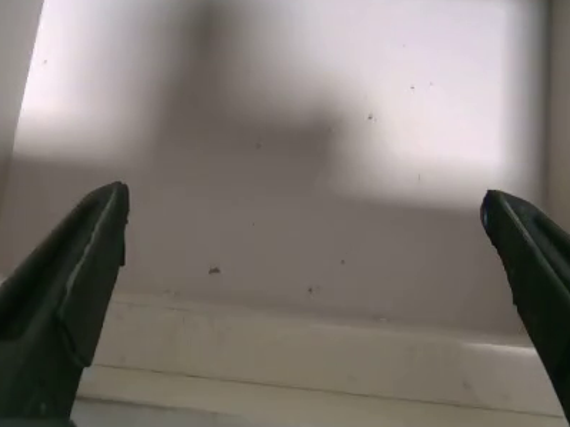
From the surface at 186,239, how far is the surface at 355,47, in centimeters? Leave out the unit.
15.5
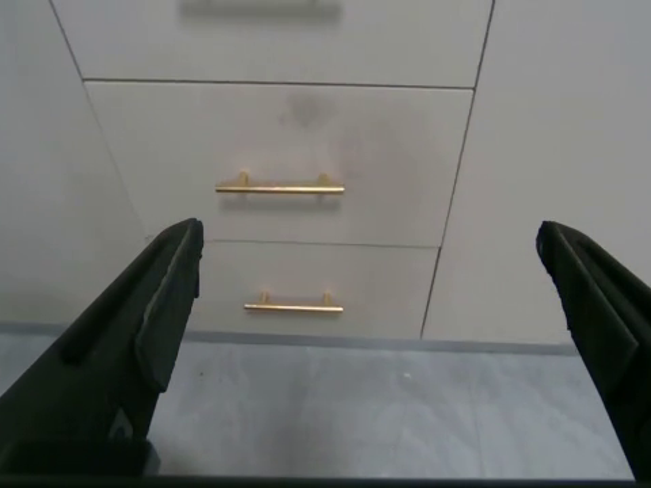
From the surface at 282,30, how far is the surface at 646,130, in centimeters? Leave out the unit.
39.3
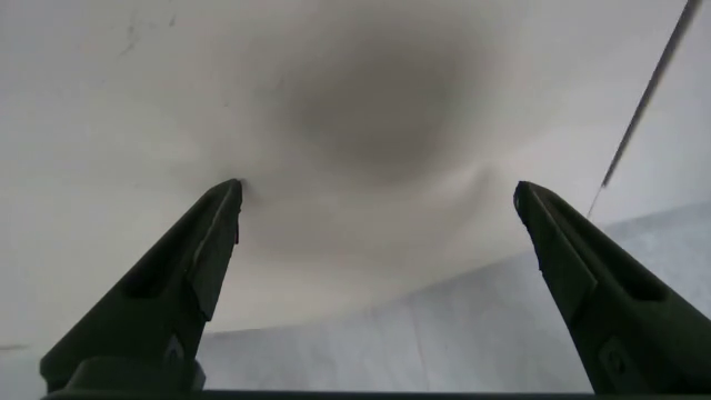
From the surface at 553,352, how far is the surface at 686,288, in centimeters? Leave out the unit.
18.6
